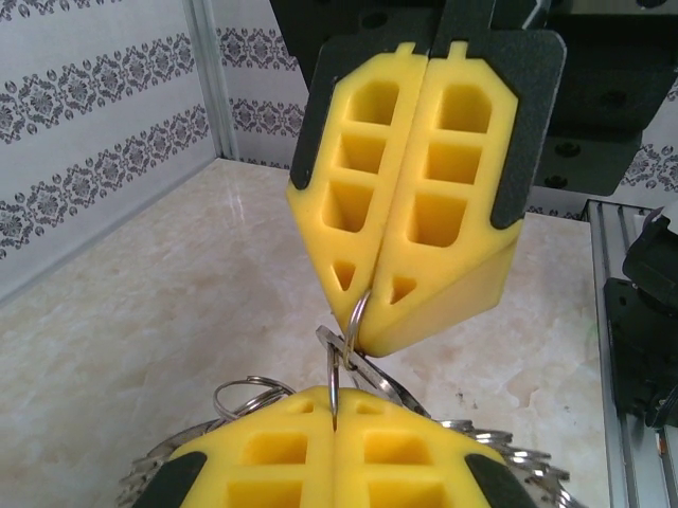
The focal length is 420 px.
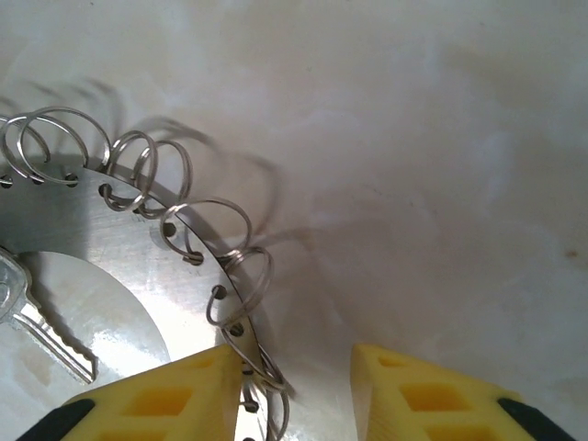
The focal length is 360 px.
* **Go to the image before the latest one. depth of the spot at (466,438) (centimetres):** 7
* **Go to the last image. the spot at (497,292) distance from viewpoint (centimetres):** 9
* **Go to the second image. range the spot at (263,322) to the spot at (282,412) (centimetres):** 3
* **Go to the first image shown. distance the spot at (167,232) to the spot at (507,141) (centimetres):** 66
